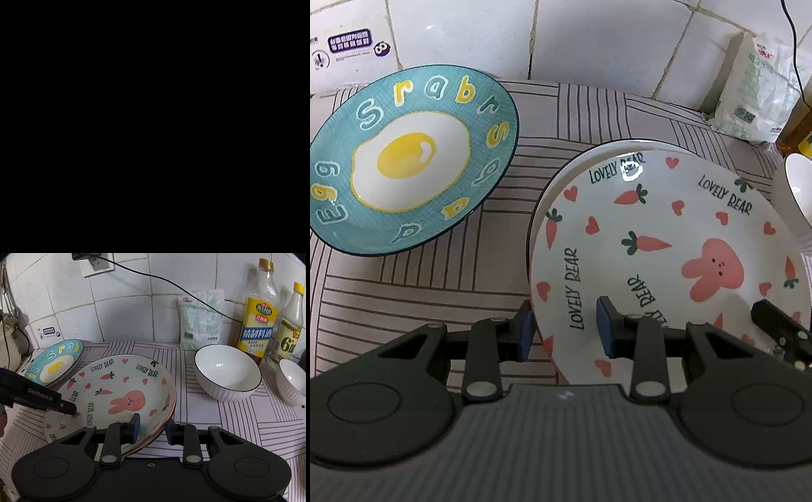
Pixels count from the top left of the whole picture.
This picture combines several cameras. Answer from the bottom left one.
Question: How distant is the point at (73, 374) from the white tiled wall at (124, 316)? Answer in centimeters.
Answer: around 19.6 cm

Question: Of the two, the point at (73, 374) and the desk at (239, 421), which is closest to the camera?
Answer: the desk at (239, 421)

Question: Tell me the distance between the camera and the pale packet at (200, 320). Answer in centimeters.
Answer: around 26.8 cm

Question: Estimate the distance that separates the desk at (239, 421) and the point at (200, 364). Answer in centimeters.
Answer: around 12.0 cm

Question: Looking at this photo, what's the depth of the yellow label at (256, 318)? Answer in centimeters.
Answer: around 21.2 cm

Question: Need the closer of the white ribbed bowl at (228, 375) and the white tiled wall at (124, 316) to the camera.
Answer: the white ribbed bowl

